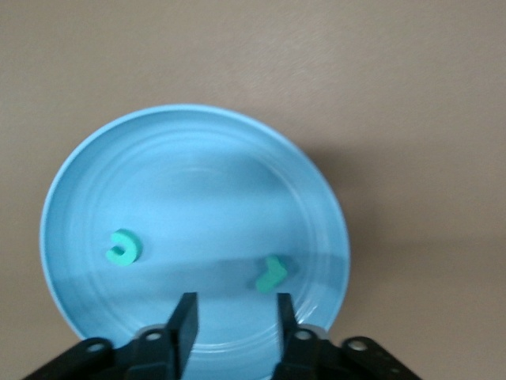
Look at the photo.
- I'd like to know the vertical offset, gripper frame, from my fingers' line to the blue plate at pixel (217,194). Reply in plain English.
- Seen from the wrist camera, the blue plate at pixel (217,194) sits off the gripper axis vertically, at 5.8 cm up.
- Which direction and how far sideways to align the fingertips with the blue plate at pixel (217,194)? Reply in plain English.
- Laterally, the blue plate at pixel (217,194) lies away from the gripper tips by 1.5 cm left.
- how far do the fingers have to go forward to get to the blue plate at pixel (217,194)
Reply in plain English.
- The along-axis distance from the fingertips to the blue plate at pixel (217,194) works out to 4.4 cm.
